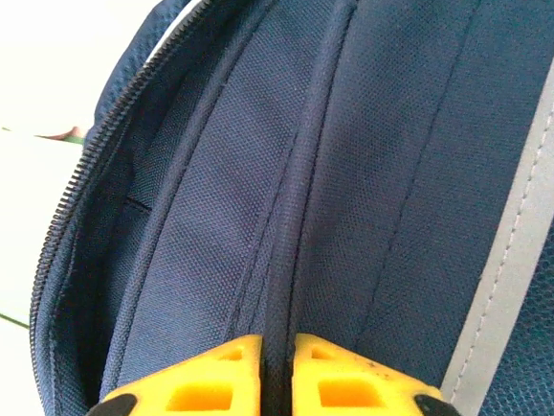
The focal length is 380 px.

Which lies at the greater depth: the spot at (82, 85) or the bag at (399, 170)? The spot at (82, 85) is further away.
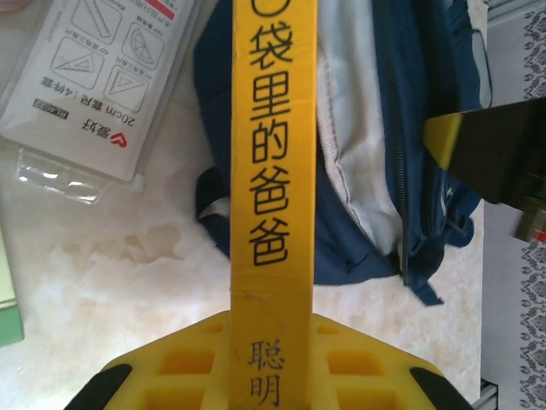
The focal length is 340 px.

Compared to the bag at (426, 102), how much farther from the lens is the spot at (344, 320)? Depth difference is 5.3 inches.
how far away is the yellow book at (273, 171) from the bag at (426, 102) 8.4 inches or so.
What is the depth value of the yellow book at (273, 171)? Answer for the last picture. Approximately 2.2 inches.
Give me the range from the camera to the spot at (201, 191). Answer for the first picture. About 4.1 inches from the camera.
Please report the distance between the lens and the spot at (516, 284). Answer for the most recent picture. About 24.0 inches.
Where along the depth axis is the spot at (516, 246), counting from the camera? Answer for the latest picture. I'd say 24.1 inches.
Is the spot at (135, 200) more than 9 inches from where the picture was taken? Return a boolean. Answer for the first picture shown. False
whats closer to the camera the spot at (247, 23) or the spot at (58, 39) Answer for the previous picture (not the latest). The spot at (247, 23) sits closer.
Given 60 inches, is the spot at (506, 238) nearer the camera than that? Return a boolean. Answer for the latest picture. True
